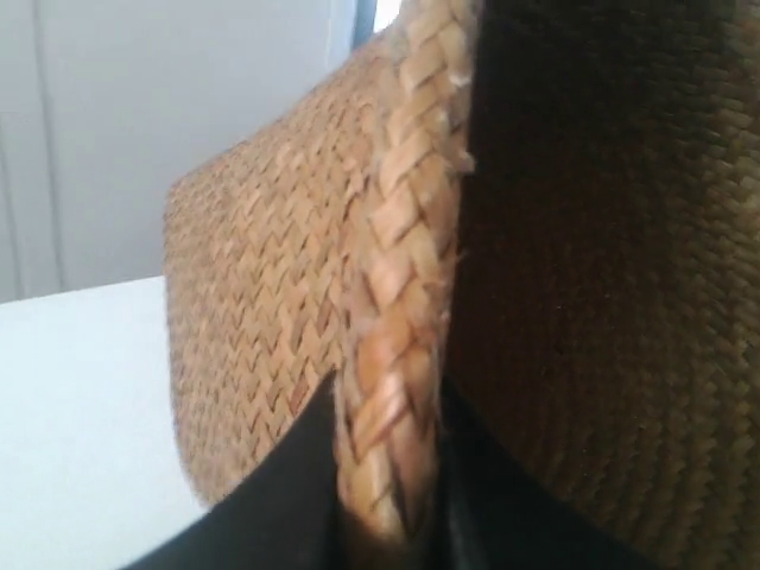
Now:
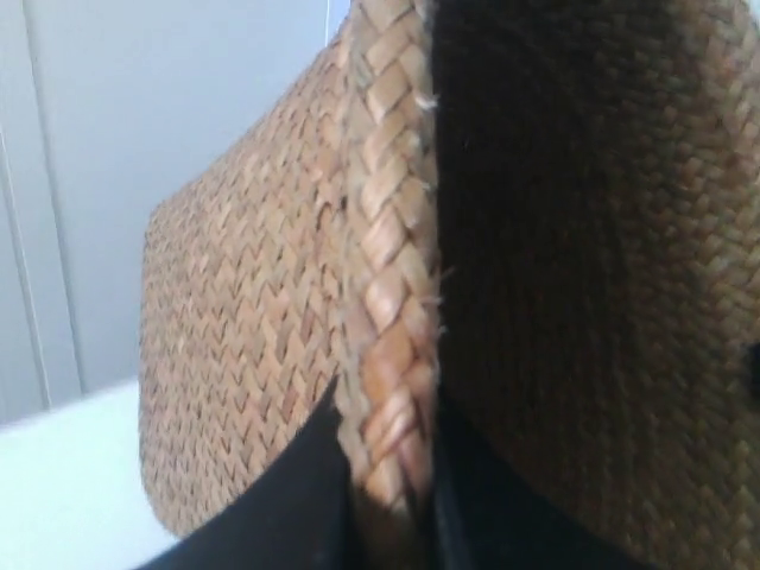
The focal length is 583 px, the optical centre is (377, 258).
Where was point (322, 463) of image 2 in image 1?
on the gripper
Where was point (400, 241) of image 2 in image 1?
moved
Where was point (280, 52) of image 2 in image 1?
out of view
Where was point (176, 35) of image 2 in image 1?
out of view
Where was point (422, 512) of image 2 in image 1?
on the gripper
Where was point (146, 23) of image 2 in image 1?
out of view
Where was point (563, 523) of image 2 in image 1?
on the gripper
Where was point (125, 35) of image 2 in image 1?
out of view
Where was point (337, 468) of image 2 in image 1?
on the gripper
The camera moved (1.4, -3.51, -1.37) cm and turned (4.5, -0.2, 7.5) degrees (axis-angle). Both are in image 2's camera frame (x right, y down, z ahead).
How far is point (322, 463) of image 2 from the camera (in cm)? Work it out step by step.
Same point in image 1: it moves with the camera, so can't triangulate
Depth ~ 8.2 cm
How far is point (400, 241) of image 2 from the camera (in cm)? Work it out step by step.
Same point in image 1: it moved, so can't triangulate
Depth ~ 8.0 cm
